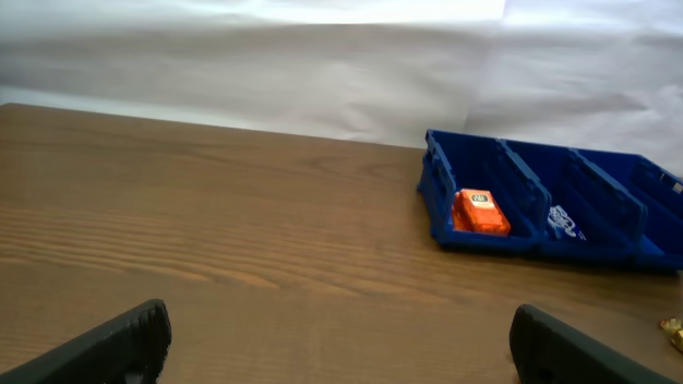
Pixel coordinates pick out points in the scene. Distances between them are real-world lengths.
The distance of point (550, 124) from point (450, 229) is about 38.9 cm.
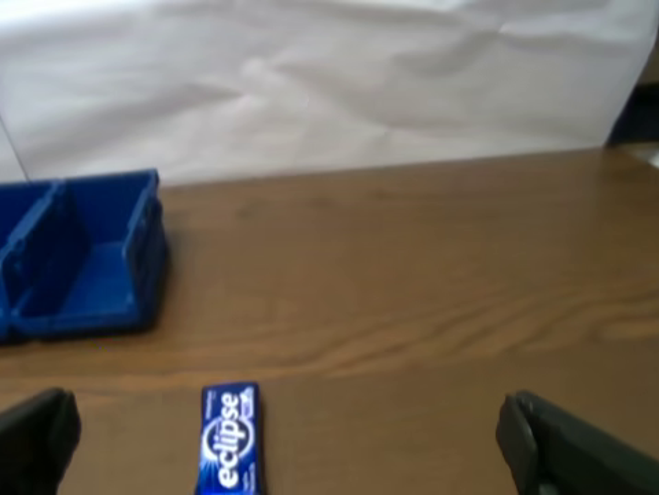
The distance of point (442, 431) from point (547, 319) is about 15.4 cm.
